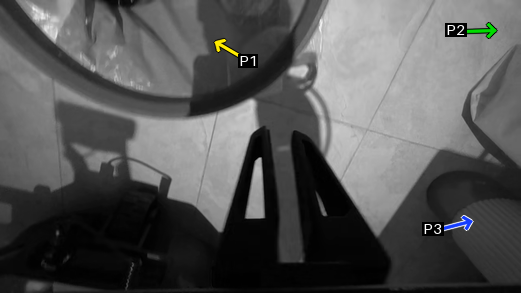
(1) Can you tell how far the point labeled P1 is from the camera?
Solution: 25.4 cm.
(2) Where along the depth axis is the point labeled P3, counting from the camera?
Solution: 49.8 cm.
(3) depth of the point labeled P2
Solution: 44.9 cm.
